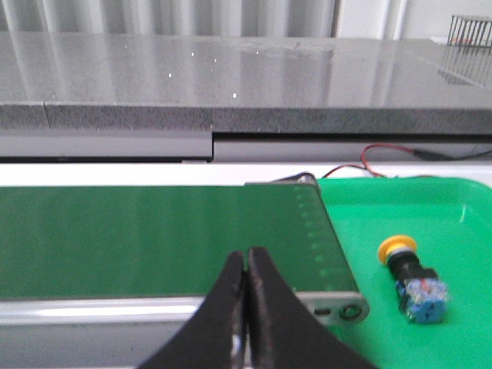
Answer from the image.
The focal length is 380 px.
Give the along-axis distance from the fingertip plane to the green tray located at (444,213). Answer: I'd say 0.334 m.
Is the green tray located at (444,213) positioned to the left or right of the gripper in this frame? Answer: I'd say right.
